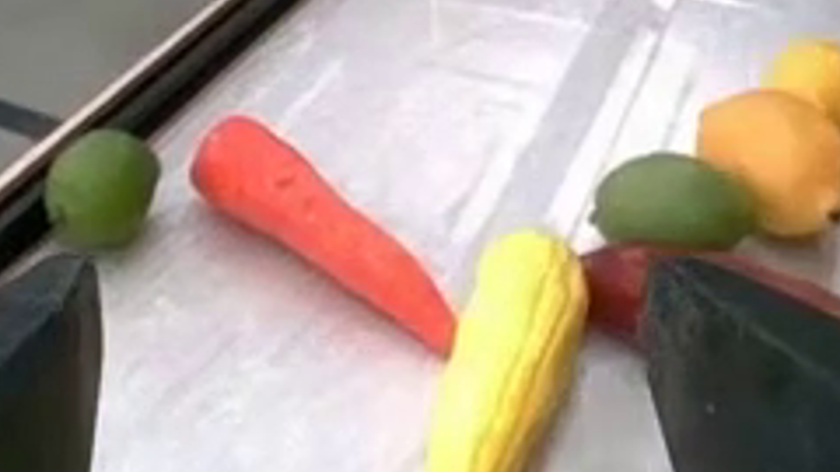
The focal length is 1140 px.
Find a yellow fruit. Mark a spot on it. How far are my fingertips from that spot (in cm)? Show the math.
Where the fingertips would meet: pixel (372, 310), depth ≈ 11.0 cm
Yellow fruit: pixel (771, 138), depth ≈ 46.5 cm
Ahead = object depth - fingertip depth = 46.5 - 11.0 = 35.5 cm
Right of the fingertips ≈ 19.8 cm
Down from the fingertips ≈ -0.8 cm
Straight-line distance = √(ahead² + right² + down²) = √(35.5² + 19.8² + (-0.8)²) = 40.7 cm
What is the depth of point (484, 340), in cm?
39.5
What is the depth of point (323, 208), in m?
0.467
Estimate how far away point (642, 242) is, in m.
0.452
